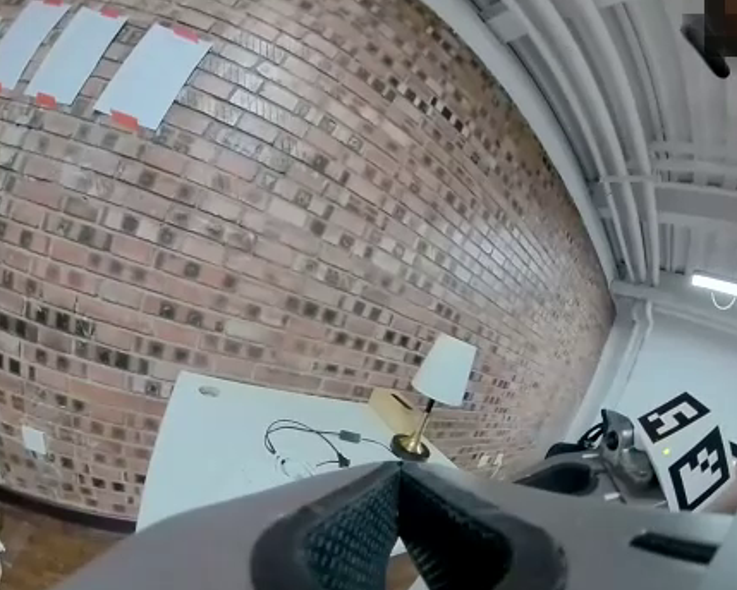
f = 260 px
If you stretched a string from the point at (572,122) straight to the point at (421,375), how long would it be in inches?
distance from the point at (572,122) to the point at (421,375) is roughly 87.0 inches
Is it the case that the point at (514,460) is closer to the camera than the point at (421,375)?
No
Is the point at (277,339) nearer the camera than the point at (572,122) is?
Yes
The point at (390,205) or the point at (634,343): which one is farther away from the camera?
Measured from the camera, the farther of the point at (390,205) and the point at (634,343) is the point at (634,343).
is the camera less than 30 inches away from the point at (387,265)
No
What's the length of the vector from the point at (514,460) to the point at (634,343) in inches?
distance from the point at (514,460) to the point at (634,343) is roughly 87.0 inches
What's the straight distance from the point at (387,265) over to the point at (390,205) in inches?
From the point at (387,265) to the point at (390,205) it is 8.3 inches.
